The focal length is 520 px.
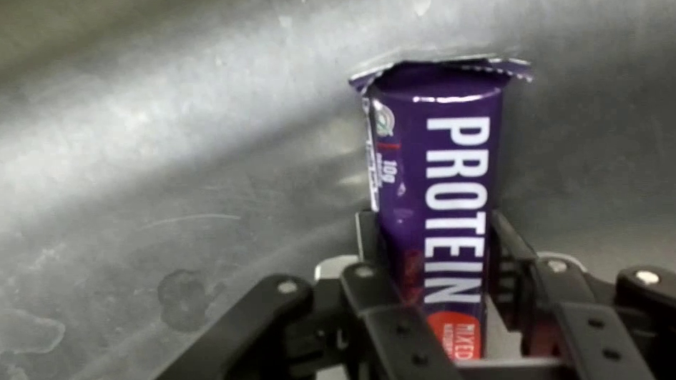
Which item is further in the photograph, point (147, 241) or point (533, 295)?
point (147, 241)

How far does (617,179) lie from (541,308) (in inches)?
2.98

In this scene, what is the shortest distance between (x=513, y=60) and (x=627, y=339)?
8.9 centimetres

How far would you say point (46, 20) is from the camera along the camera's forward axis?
154mm

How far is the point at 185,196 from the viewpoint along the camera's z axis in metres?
0.17

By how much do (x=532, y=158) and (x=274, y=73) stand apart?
0.09 metres

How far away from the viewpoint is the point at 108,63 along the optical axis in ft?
0.52

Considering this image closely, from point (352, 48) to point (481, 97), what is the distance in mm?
44

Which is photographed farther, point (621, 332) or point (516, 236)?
point (516, 236)

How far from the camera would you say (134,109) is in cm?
16.4

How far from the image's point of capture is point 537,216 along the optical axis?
17.0cm

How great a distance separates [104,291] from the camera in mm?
185

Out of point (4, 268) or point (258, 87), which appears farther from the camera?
point (4, 268)

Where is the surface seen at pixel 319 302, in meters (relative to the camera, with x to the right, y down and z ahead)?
(-0.004, 0.027, 0.124)

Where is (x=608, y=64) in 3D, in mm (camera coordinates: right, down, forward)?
(80, -37, 154)

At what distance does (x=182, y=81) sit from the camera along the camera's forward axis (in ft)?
0.53

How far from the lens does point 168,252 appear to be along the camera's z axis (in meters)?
0.18

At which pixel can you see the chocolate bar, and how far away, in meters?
(456,158), 0.140 meters
